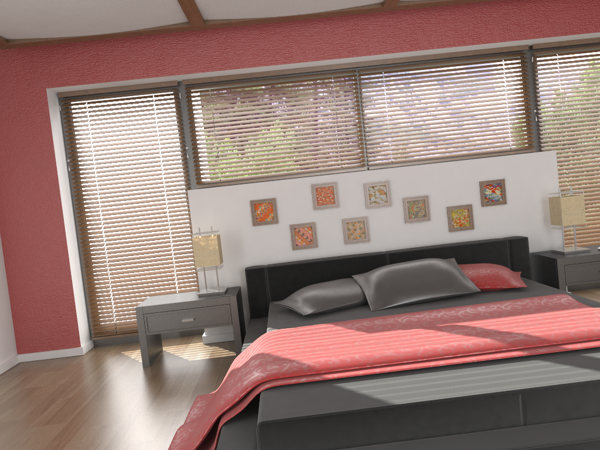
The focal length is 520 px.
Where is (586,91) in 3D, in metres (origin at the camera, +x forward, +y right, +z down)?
(4.42, 2.43, -1.13)

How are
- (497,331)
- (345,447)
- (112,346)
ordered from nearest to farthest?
(345,447) < (497,331) < (112,346)

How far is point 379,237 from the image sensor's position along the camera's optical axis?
160 inches

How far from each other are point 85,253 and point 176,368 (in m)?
1.45

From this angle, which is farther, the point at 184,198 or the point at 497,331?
the point at 184,198

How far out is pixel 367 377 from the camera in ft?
6.84

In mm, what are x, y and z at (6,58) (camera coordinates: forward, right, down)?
(3991, -2252, -1280)

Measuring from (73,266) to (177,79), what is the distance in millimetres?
1717

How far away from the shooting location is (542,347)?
2.15 meters

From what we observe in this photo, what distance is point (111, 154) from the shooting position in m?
4.29

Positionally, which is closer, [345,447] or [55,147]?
[345,447]

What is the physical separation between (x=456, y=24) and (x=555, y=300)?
7.79 ft

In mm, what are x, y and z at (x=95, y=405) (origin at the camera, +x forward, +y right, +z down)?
(2968, -1166, 1033)

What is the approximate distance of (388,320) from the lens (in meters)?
2.79

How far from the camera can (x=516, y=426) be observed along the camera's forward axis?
1.81 m

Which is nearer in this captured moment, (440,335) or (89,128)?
(440,335)

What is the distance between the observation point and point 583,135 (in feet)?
14.5

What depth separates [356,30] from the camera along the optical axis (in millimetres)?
4081

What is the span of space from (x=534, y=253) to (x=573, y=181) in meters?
0.90

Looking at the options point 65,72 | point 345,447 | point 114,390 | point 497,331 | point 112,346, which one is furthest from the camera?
point 112,346

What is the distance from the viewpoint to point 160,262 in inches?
169

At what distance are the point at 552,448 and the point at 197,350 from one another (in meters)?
2.73

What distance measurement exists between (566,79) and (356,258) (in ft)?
7.75
